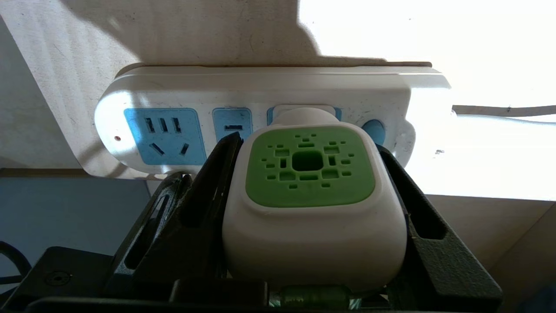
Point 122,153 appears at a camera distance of 0.144 meters.
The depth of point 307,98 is 0.126 meters.
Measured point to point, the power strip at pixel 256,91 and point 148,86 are 0.049 meters apart.
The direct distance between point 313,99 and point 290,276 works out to 0.081 meters.
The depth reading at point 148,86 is 0.126 meters.
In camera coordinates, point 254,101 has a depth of 0.126 meters.
